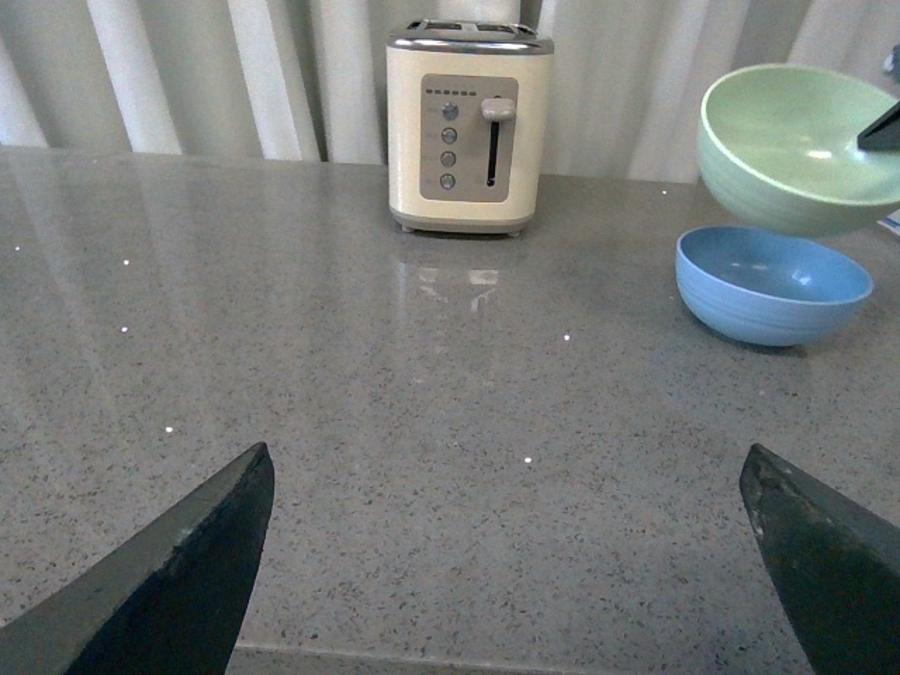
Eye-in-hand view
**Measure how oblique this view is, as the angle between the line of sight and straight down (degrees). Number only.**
58

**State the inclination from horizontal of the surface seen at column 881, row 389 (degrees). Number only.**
0

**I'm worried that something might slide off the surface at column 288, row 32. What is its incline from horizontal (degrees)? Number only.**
88

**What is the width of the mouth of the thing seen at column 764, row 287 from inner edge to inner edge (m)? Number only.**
0.127

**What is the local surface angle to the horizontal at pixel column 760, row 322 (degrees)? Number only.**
67

